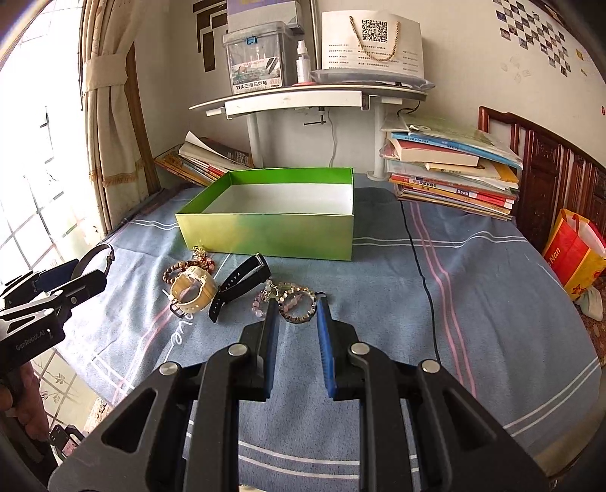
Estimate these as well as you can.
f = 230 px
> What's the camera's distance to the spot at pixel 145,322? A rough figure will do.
I'd estimate 25 centimeters.
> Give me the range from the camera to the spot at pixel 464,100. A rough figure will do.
That's 44 centimeters.
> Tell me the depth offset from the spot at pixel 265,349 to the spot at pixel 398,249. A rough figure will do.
Depth difference is 26 centimeters.
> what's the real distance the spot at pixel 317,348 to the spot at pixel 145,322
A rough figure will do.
They're about 23 centimeters apart.
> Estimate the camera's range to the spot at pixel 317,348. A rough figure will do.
The depth is 22 centimeters.
